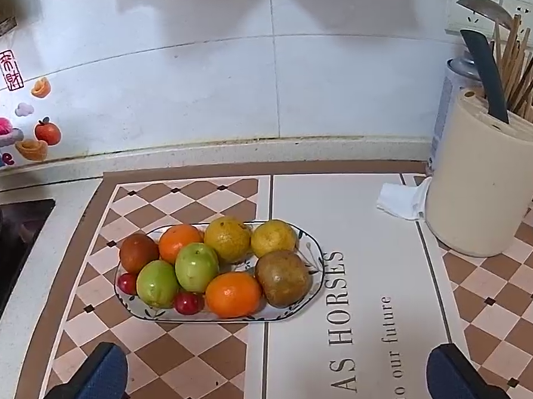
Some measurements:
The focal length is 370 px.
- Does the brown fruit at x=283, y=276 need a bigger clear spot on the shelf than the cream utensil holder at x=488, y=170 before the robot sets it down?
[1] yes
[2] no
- [2] no
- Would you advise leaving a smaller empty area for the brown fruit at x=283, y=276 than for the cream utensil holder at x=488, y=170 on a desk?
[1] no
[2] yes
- [2] yes
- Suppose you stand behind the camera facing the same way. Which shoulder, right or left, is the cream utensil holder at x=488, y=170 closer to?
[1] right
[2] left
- [1] right
